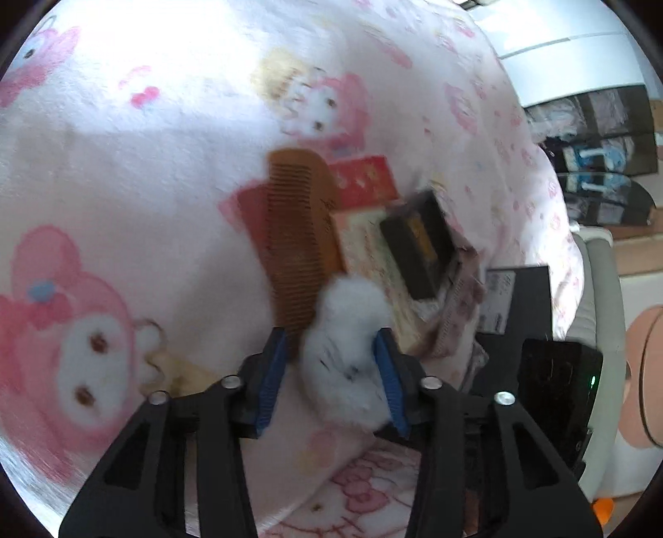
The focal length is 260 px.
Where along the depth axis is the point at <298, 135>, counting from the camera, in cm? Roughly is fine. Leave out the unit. 13
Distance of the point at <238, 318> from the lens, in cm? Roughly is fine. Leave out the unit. 11
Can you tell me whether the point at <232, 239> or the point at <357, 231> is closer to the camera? point at <232, 239>
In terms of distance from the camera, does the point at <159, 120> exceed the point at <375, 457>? no
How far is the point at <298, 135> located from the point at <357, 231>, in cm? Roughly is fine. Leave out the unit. 7
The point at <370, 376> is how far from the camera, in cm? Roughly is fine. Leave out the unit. 11
